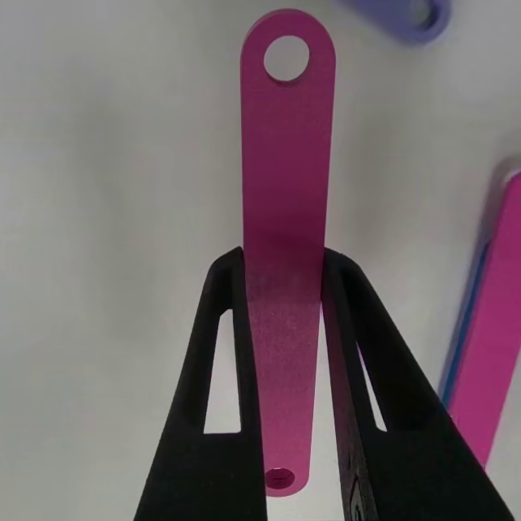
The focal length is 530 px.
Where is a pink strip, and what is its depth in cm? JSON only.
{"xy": [286, 106], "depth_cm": 10.7}
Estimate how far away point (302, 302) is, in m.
0.128
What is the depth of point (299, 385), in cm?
13.8
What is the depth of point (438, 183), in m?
0.179
